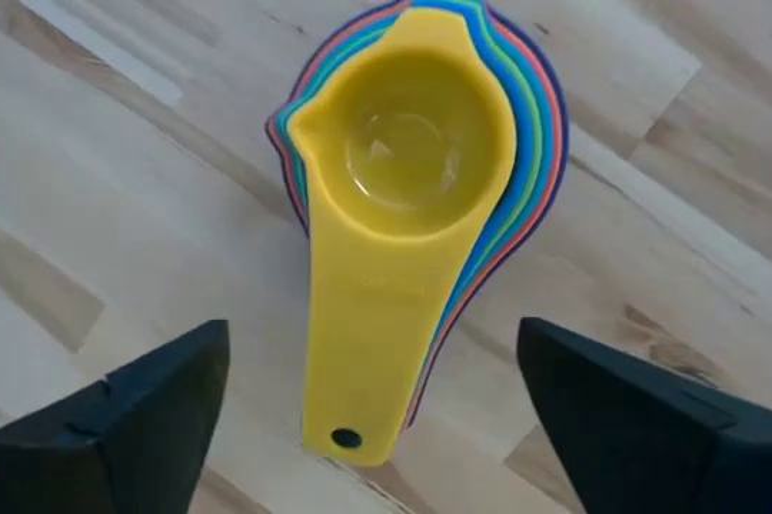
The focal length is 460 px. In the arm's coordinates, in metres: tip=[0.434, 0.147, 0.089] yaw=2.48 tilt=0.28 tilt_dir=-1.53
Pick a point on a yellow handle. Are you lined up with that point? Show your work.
Yellow handle: at (403, 133)
Spot straight below the gripper: (386, 315)
Gap right in the image ≈ 0.003 m
Gap up in the image ≈ 0.050 m
Image right, in the arm's axes = (cos(yaw), sin(yaw)) = (cos(2.48), sin(2.48)) = (-0.789, 0.614)
Image up, in the arm's axes = (-sin(yaw), cos(yaw)) = (-0.614, -0.789)
Move = gap right × image right + gap up × image up = 0.003 × (-0.789, 0.614) + 0.050 × (-0.614, -0.789) = (-0.033, -0.038) m
Goal = tip + move = (0.434, 0.147) + (-0.033, -0.038) = (0.401, 0.109) m
Distance to move = √((-0.033)² + (-0.038)²) = 0.050 m
Lined up (within 0.02 m)? 0.050 ≥ 0.02, so no
